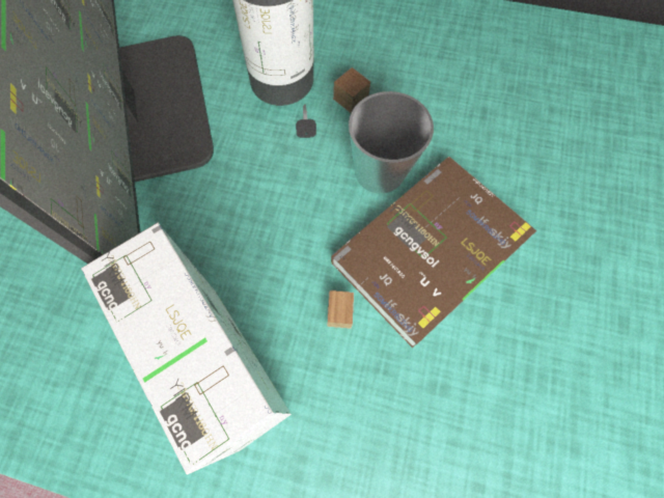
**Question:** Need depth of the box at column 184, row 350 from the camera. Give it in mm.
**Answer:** 288mm.

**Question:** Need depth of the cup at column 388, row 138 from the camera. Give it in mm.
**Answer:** 549mm.

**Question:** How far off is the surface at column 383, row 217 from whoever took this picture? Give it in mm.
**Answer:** 515mm.

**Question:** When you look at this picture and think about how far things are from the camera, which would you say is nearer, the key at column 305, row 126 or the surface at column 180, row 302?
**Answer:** The surface at column 180, row 302.

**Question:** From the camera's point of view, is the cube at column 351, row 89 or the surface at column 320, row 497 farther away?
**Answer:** The cube at column 351, row 89.

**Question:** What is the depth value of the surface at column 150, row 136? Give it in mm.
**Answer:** 561mm.

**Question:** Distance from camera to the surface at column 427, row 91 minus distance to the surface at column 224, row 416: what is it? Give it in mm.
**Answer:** 333mm.

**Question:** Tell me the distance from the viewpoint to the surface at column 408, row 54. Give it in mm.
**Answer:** 629mm.

